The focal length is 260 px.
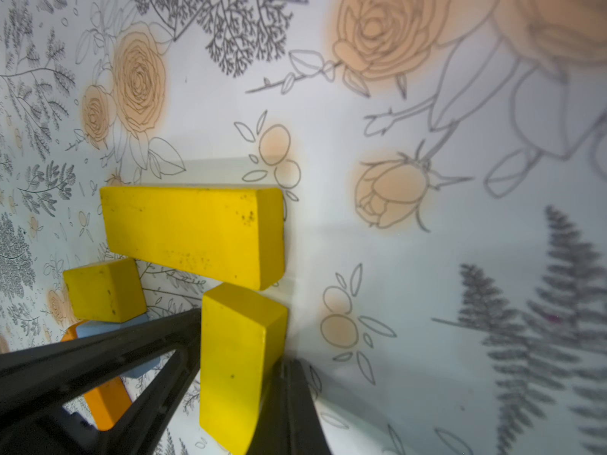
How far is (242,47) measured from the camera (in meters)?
0.09

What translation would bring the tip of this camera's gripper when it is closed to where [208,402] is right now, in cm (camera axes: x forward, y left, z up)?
(0.4, 3.1, -1.4)

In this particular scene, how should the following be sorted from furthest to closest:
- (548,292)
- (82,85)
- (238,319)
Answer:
(82,85) > (238,319) > (548,292)

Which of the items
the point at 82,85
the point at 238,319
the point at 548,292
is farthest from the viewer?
the point at 82,85

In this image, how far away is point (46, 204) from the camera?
17.7 cm

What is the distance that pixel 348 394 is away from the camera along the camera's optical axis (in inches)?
3.51

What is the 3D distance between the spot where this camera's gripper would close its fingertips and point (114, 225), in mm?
97

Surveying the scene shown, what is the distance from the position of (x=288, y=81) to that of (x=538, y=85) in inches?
2.35

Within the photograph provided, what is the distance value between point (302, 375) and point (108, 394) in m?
0.16

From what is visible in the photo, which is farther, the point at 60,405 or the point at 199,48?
the point at 199,48

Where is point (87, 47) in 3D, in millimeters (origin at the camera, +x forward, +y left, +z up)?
(123, 112, 86)

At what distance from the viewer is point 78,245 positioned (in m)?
0.16

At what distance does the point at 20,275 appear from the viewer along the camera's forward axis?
0.23 metres

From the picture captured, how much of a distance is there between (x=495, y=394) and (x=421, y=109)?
0.232ft

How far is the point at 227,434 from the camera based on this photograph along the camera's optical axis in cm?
9.6

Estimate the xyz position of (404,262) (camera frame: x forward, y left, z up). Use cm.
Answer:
(7.4, -2.8, -0.9)

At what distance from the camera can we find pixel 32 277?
21.9 centimetres

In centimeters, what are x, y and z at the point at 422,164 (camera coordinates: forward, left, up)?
(6.8, -3.0, 1.5)

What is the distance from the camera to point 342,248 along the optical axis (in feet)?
0.27

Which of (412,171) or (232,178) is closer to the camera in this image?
(412,171)

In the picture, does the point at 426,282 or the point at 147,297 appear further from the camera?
the point at 147,297

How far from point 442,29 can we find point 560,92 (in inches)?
1.05

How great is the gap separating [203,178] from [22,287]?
29.2cm

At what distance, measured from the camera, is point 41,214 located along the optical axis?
184 mm

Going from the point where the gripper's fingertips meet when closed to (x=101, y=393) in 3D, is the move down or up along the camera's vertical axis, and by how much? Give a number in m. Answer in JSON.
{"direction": "down", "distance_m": 0.050}

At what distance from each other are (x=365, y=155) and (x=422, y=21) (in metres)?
0.03

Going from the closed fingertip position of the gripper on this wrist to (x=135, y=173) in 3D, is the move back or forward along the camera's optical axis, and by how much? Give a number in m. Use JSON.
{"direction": "forward", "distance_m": 0.028}
